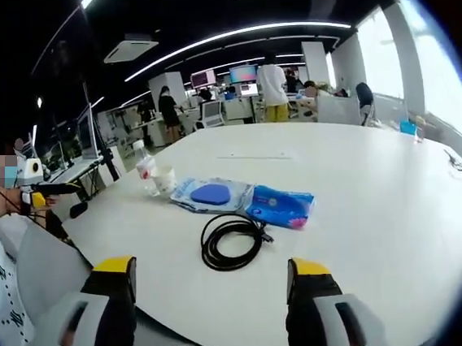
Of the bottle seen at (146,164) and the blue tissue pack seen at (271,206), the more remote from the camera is the bottle.
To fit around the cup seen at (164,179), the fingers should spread 6 cm.
